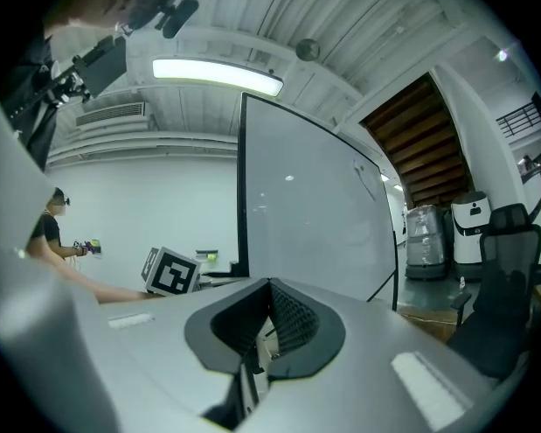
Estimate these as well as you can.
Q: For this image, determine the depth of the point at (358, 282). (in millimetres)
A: Its depth is about 507 mm.
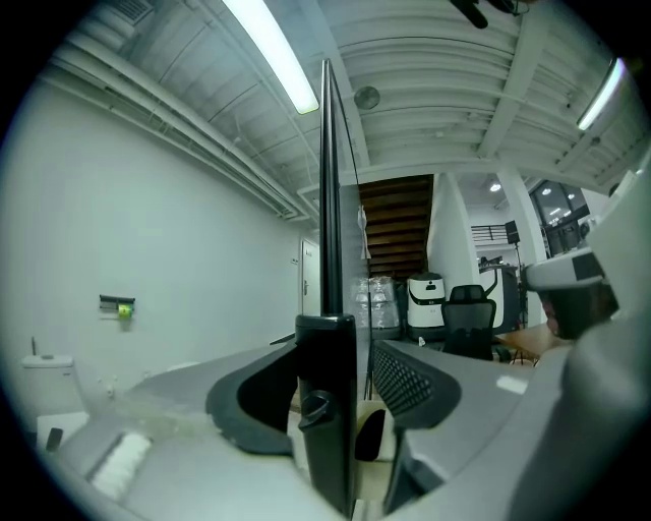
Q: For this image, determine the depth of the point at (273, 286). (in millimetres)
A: Its depth is about 2479 mm.
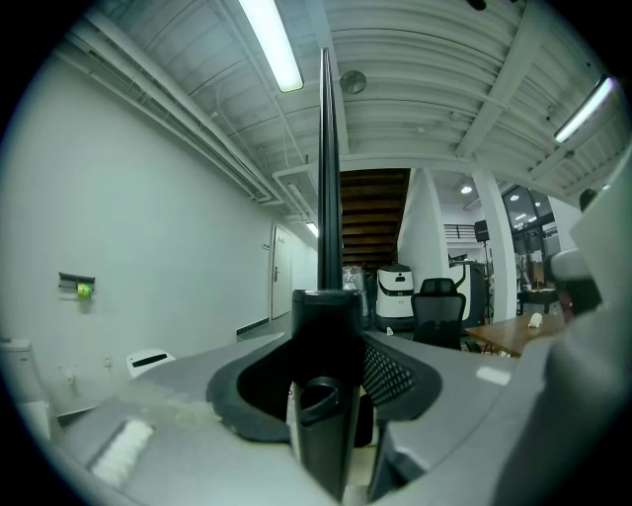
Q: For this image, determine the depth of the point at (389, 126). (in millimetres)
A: Its depth is about 1376 mm.
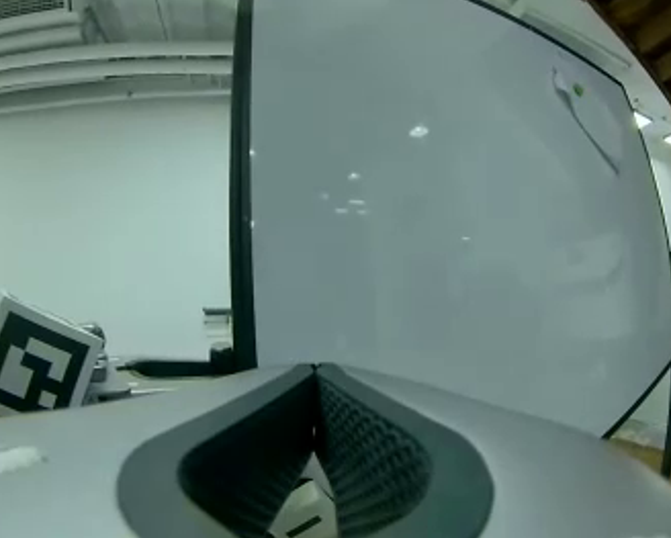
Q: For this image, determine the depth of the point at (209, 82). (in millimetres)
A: Its depth is about 1880 mm.
